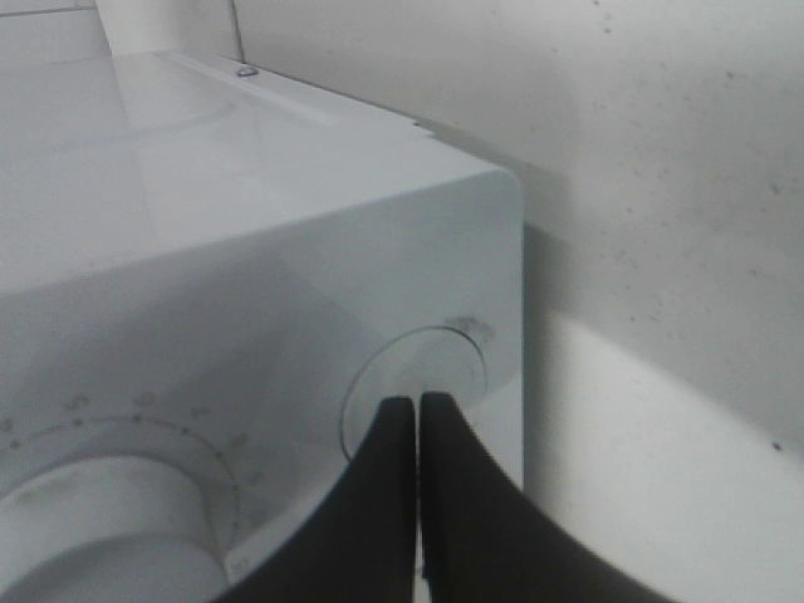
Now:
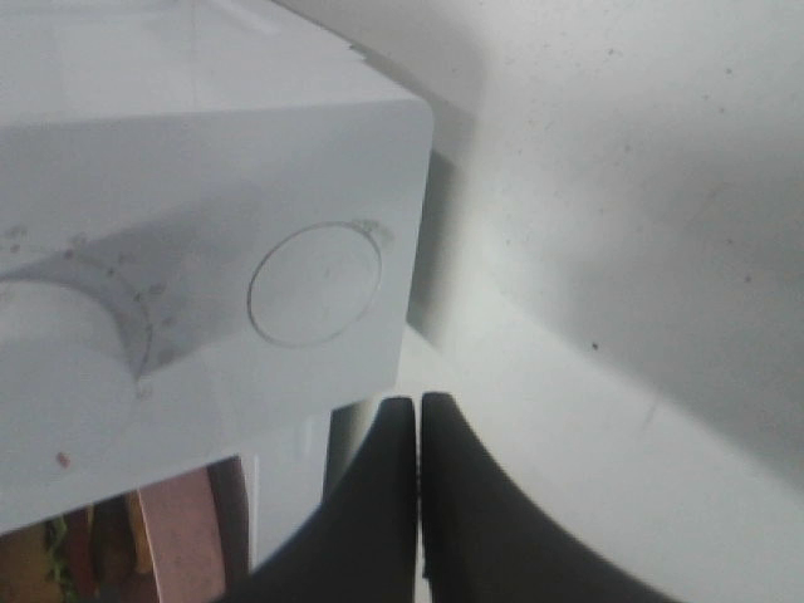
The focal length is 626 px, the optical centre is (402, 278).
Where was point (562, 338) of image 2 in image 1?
[729, 430]
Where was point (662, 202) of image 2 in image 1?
out of view
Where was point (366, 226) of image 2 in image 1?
[461, 325]
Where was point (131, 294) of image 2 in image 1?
[210, 451]
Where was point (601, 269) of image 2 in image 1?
[768, 341]
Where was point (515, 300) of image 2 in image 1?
[656, 386]
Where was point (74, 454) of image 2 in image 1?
out of view
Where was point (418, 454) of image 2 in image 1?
on the gripper
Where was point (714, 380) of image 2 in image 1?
out of view
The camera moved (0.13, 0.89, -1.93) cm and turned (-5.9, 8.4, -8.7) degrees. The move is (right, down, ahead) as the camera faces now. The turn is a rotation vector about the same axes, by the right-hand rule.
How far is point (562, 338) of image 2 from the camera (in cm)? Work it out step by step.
Same point in image 1: (729, 430)
Lens distortion: small
Without the rotation = (729, 430) rotated by (5.9, -8.4, 8.7) degrees = (595, 393)
Shift in y = 393 − 338 = 55 px
Pixels from centre = 393 − 278 = 115 px
Depth = (focal length × move down − pixels from centre × move ahead) ÷ shift = (626 × 0.89 − 115 × (-1.93)) ÷ 55 = (557.14 − (-221.95)) ÷ 55 = 779.09 ÷ 55 = 14.2 cm
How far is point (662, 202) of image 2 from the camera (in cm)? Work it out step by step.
Same point in image 1: out of view, so can't triangulate
Depth by eye ≈ 11.8 cm
